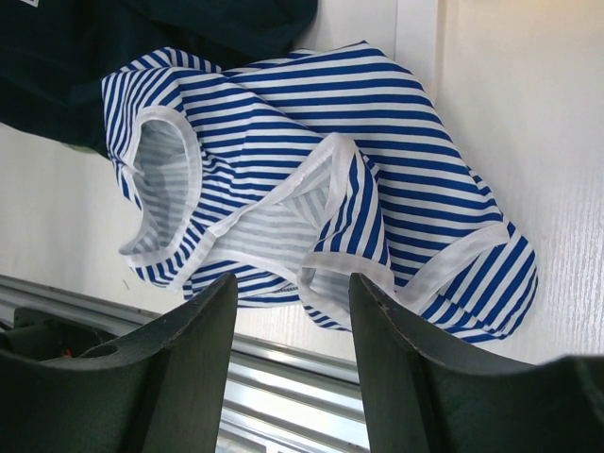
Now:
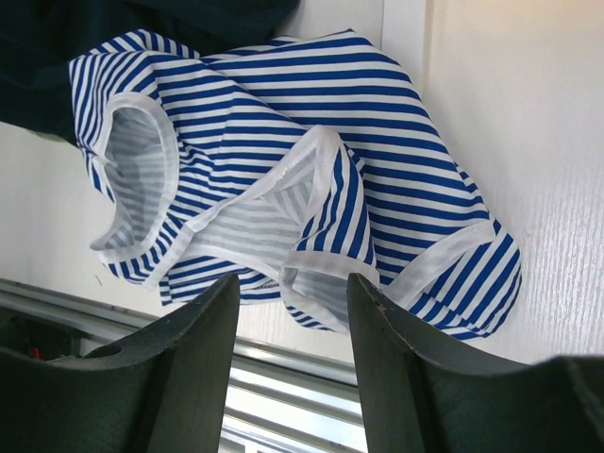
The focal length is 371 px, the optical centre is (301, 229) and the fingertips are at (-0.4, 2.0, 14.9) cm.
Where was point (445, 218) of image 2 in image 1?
[459, 221]
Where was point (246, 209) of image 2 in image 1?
[266, 215]
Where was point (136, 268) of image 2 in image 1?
[161, 272]
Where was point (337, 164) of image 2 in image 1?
[352, 169]
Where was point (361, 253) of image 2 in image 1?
[376, 254]
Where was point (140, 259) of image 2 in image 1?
[165, 263]
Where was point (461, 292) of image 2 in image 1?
[476, 293]
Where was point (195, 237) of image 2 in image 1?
[217, 242]
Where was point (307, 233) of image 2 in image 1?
[324, 235]
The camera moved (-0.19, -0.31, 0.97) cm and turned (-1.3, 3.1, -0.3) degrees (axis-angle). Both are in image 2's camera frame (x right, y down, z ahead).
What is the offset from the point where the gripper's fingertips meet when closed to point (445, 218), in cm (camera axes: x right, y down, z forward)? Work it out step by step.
Match in image 1: (459, 221)
Lens distortion: small
Corrected for the turn = (459, 221) rotated by (1.3, -3.1, 0.3) degrees = (436, 214)
Disparity in x = 436 - 445 = -9 px, too small to triangulate
Estimated depth ≈ 21.7 cm
Right of the camera = (x - centre x) · depth / focal length = (445 - 301) · 21.7 / 371 = 8.4 cm
Down from the camera = (y - centre y) · depth / focal length = (218 - 229) · 21.7 / 371 = -0.6 cm
From the fingertips = (right, down, depth) - fingertips = (8.4, -0.6, 21.7) - (-0.4, 2.0, 14.9) = (8.8, -2.6, 6.8) cm
Is that point where the fingertips would close? no
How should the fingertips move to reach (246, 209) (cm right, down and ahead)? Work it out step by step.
Match in image 1: (266, 215)
Lens distortion: small
Corrected for the turn = (266, 215) rotated by (1.3, -3.1, 0.3) degrees = (246, 206)
Disparity in y = 206 - 209 = -3 px, too small to triangulate
Estimated depth ≈ 28.9 cm
Right of the camera = (x - centre x) · depth / focal length = (246 - 301) · 28.9 / 371 = -4.3 cm
Down from the camera = (y - centre y) · depth / focal length = (209 - 229) · 28.9 / 371 = -1.6 cm
From the fingertips = (right, down, depth) - fingertips = (-4.3, -1.6, 28.9) - (-0.4, 2.0, 14.9) = (-3.9, -3.6, 14.0) cm
Is that point where the fingertips would close? no
